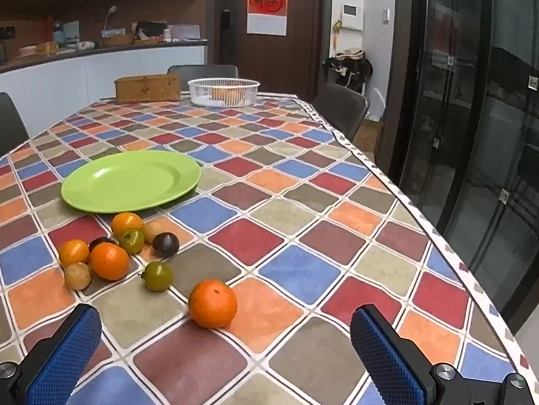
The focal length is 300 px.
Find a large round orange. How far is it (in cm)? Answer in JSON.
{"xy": [212, 301], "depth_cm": 23.3}
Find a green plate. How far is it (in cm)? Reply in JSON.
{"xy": [129, 181], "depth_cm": 47.2}
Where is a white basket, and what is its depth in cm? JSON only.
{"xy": [206, 92], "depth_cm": 96.1}
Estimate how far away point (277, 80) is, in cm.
243.6
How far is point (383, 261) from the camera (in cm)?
31.8
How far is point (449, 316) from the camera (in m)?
0.239
